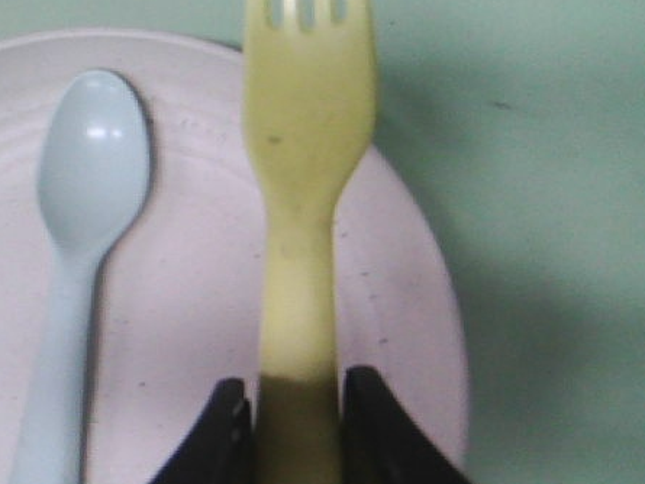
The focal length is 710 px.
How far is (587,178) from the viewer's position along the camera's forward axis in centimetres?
22.4

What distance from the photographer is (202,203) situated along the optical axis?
214mm

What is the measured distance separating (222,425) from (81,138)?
14.3cm

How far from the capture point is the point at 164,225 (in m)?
0.21

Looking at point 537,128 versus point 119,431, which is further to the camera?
point 537,128

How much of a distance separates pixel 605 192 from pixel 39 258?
172 mm

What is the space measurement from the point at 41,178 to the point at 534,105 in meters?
0.15

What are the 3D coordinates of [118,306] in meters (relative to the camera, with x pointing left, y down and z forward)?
(0.060, 0.019, 0.207)

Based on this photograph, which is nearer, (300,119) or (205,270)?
(300,119)

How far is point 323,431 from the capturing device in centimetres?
10.8

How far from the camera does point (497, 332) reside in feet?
0.71

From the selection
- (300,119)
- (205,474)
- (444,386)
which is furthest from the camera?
(444,386)

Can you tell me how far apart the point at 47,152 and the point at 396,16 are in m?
0.12

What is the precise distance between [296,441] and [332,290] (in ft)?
0.08

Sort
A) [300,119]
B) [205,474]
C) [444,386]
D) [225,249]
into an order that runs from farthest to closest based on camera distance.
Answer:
[225,249] > [444,386] > [300,119] > [205,474]

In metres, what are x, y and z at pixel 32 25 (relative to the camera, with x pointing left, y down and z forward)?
(0.090, -0.068, 0.220)

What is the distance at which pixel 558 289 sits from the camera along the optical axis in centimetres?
21.9

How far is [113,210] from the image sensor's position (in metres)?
0.21

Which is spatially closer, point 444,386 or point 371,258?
point 444,386

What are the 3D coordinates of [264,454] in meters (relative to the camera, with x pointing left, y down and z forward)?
(0.009, 0.031, 0.106)

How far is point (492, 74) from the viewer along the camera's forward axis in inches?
8.94

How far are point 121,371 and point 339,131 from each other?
11.5cm

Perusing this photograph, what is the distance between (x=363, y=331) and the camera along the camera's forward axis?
0.21 metres
